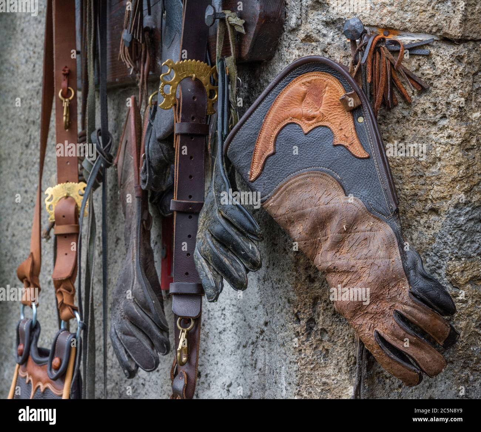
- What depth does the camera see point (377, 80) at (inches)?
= 42.2
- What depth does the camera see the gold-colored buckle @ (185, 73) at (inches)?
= 45.7
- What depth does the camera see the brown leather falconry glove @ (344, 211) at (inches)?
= 40.9
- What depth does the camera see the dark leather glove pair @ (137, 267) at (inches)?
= 49.4
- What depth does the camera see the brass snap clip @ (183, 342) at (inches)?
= 45.6
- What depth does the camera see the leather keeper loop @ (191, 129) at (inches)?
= 46.0
